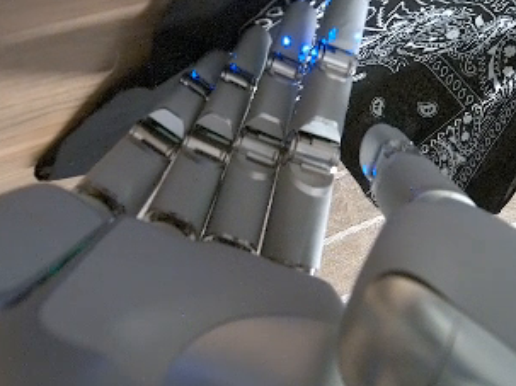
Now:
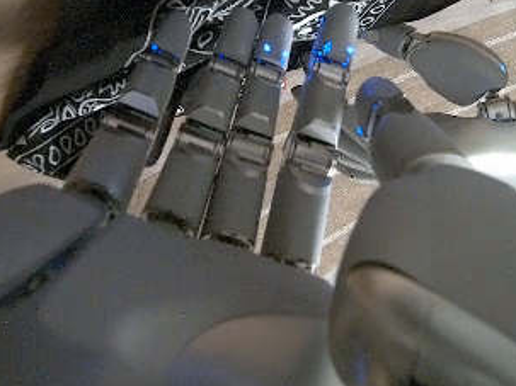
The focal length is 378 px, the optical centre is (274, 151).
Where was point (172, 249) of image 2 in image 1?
on the gripper
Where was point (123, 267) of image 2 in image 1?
on the gripper
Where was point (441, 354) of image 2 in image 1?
moved
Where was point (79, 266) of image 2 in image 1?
on the gripper
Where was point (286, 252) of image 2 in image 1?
on the gripper
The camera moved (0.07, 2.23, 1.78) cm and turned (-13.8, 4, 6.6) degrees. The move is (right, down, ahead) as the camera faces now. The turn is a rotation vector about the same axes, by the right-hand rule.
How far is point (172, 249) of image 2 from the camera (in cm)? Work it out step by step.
Match in image 1: it moves with the camera, so can't triangulate
Estimated depth ≈ 7.0 cm
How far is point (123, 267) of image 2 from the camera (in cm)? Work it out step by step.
Match in image 1: it moves with the camera, so can't triangulate
Estimated depth ≈ 6.5 cm
